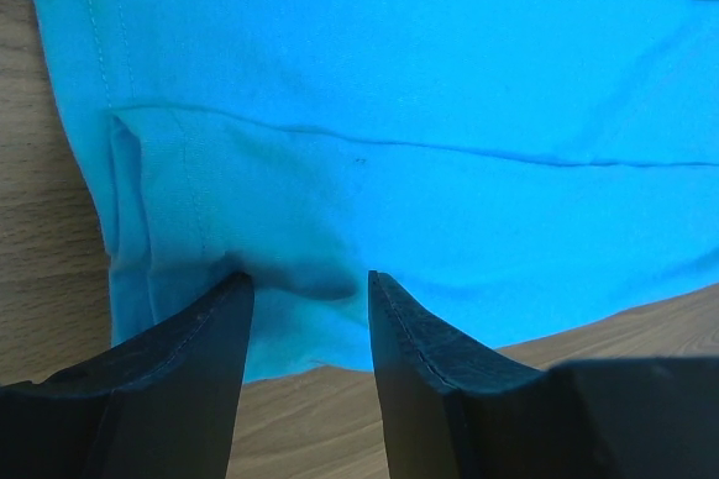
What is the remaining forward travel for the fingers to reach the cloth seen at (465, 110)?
Around 2.3 in.
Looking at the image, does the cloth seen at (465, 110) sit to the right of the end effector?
Yes.
